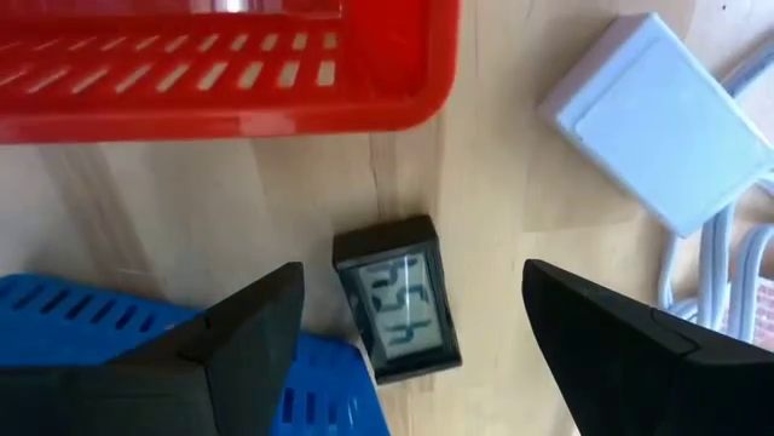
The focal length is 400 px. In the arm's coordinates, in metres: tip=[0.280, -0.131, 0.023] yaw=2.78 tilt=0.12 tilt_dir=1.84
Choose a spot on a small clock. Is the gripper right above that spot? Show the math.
Small clock: at (388, 267)
Spot straight below the gripper: (412, 243)
Gap right in the picture ≈ -0.009 m
Gap up in the picture ≈ -0.009 m
Picture right, in the arm's axes = (cos(yaw), sin(yaw)) = (cos(2.78), sin(2.78)) = (-0.935, 0.354)
Picture up, in the arm's axes = (-sin(yaw), cos(yaw)) = (-0.354, -0.935)
Move = gap right * picture right + gap up * picture up = -0.009 * (-0.935, 0.354) + (-0.009) * (-0.354, -0.935) = (0.012, 0.005) m
Goal = tip + move = (0.280, -0.131) + (0.012, 0.005) = (0.292, -0.126) m
Distance to move = sqrt(0.012^2 + 0.005^2) = 0.013 m
Lined up (within 0.02 m)? 0.013 < 0.02, so yes
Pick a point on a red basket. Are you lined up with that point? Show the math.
Red basket: at (130, 68)
Spot straight below the gripper: (412, 243)
Gap right in the picture ≈ -0.061 m
Gap up in the picture ≈ 0.057 m
Picture right, in the arm's axes = (cos(yaw), sin(yaw)) = (cos(2.78), sin(2.78)) = (-0.935, 0.354)
Picture up, in the arm's axes = (-sin(yaw), cos(yaw)) = (-0.354, -0.935)
Move = gap right * picture right + gap up * picture up = -0.061 * (-0.935, 0.354) + 0.057 * (-0.354, -0.935) = (0.037, -0.075) m
Goal = tip + move = (0.280, -0.131) + (0.037, -0.075) = (0.317, -0.206) m
Distance to move = sqrt(0.037^2 + (-0.075)^2) = 0.084 m
Lined up (within 0.02 m)? 0.084 >= 0.02, so no
